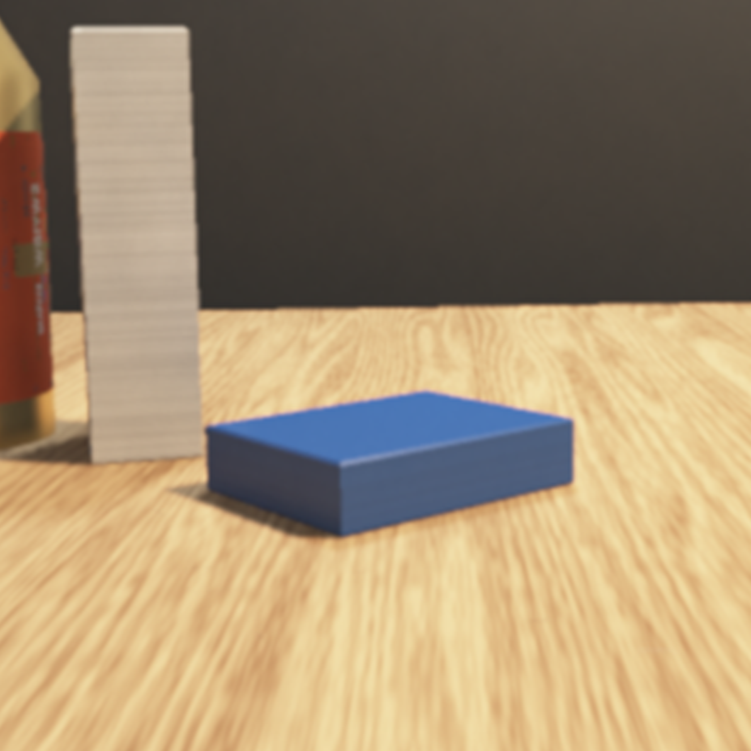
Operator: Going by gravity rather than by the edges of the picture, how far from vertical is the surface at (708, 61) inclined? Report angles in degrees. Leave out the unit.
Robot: 0
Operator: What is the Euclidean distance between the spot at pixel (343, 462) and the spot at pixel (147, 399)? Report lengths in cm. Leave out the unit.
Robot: 10.5
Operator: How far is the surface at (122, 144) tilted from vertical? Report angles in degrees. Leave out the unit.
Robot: 0
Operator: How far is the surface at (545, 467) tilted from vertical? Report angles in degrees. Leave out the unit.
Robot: 0
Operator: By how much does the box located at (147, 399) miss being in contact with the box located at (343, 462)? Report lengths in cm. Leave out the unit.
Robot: 3.6
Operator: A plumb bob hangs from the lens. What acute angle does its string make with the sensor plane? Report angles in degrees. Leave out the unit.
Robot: 9
